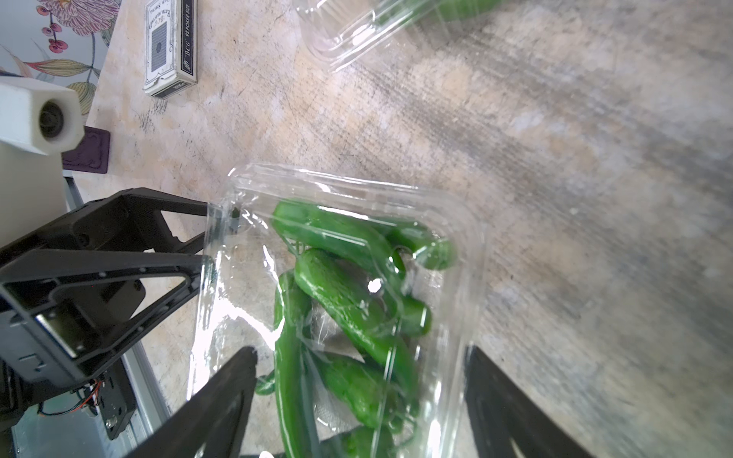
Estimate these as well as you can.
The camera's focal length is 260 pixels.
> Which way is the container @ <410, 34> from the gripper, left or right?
right
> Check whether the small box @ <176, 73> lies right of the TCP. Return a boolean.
false
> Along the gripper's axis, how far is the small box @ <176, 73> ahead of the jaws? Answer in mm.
approximately 200 mm
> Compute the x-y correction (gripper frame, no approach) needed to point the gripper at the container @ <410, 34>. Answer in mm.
30 mm right, then 112 mm up
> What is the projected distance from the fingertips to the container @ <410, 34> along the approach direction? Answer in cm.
approximately 12.0 cm
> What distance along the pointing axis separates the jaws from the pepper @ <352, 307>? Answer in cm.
approximately 2.7 cm
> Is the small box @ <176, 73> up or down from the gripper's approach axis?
up
